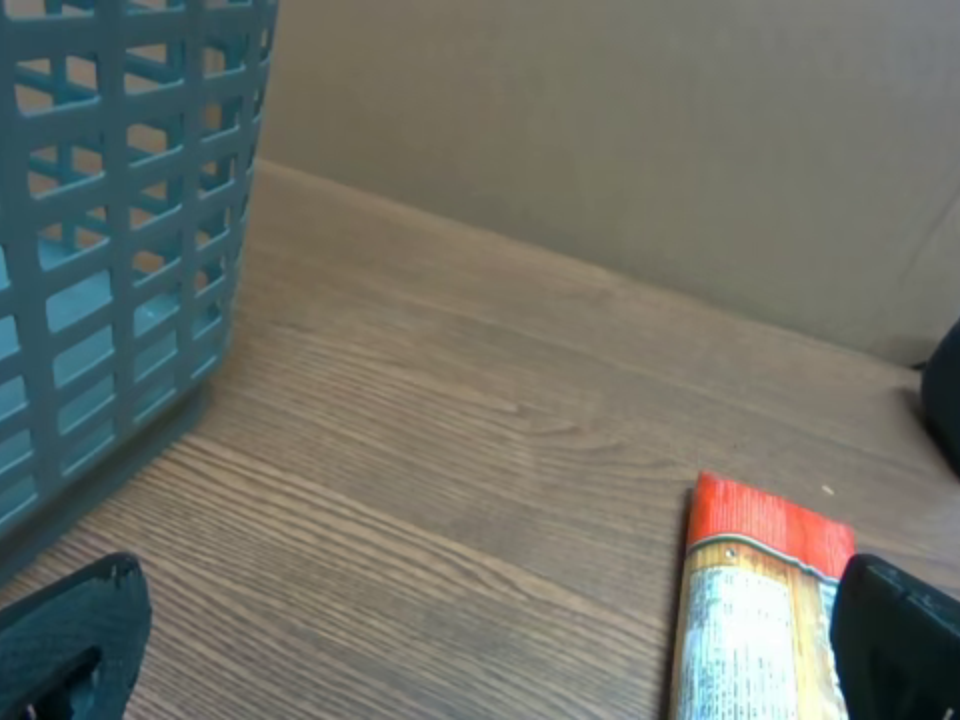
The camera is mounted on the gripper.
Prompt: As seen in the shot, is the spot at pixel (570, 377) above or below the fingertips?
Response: above

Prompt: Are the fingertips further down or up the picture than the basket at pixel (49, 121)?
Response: down

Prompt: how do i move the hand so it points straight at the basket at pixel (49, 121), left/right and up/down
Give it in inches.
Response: left by 5; up by 2

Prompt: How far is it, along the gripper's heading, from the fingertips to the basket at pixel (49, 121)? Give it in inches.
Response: 4

